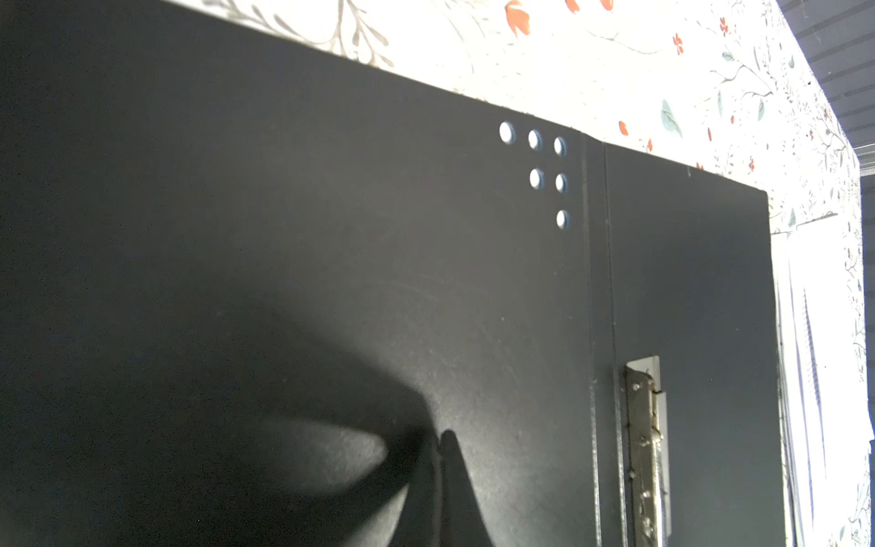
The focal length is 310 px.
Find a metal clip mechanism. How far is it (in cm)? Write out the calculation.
Location: (645, 395)
Edges: (629, 452), (668, 451)
Size in pixels = sqrt((668 - 629)^2 + (452 - 451)^2) = 39 px
True size ≈ 2.0 cm
Distance from the camera = focal length * true size / size in pixels = 310 * 2.0 / 39 = 15.9 cm
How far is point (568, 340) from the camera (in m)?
0.129
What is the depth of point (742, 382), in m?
0.216
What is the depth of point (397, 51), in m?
0.100
